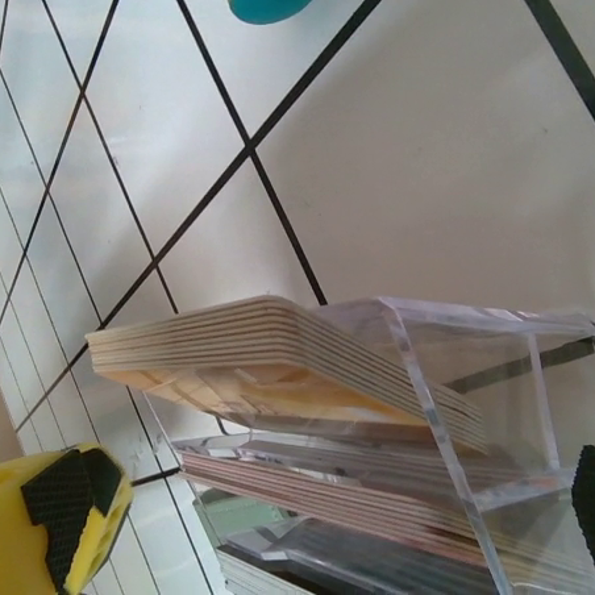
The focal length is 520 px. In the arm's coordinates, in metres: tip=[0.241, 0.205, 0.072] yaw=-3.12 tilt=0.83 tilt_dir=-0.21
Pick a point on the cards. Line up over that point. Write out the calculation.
Cards: at (279, 358)
Where the gripper would land: (482, 380)
Error right in the picture ≈ 0.004 m
Error up in the picture ≈ 0.028 m
Picture right, in the arm's axes = (cos(yaw), sin(yaw)) = (cos(-3.12), sin(-3.12)) = (-1.000, -0.022)
Picture up, in the arm's axes = (-sin(yaw), cos(yaw)) = (0.022, -1.000)
Move = error right × picture right + error up × picture up = 0.004 × (-1.000, -0.022) + 0.028 × (0.022, -1.000) = (-0.003, -0.028) m
Goal = tip + move = (0.241, 0.205) + (-0.003, -0.028) = (0.238, 0.177) m
Distance to move = √((-0.003)² + (-0.028)²) = 0.028 m
Lined up before the move (within 0.02 m)? 0.028 ≥ 0.02, so no
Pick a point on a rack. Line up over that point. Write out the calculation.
Rack: at (516, 345)
Where the gripper would land: (482, 380)
Error right in the picture ≈ 0.006 m
Error up in the picture ≈ 0.010 m
Picture right, in the arm's axes = (cos(yaw), sin(yaw)) = (cos(-3.12), sin(-3.12)) = (-1.000, -0.022)
Picture up, in the arm's axes = (-sin(yaw), cos(yaw)) = (0.022, -1.000)
Move = error right × picture right + error up × picture up = 0.006 × (-1.000, -0.022) + 0.010 × (0.022, -1.000) = (-0.006, -0.010) m
Goal = tip + move = (0.241, 0.205) + (-0.006, -0.010) = (0.235, 0.195) m
Distance to move = √((-0.006)² + (-0.010)²) = 0.012 m
Lined up before the move (within 0.02 m)? 0.012 < 0.02, so yes
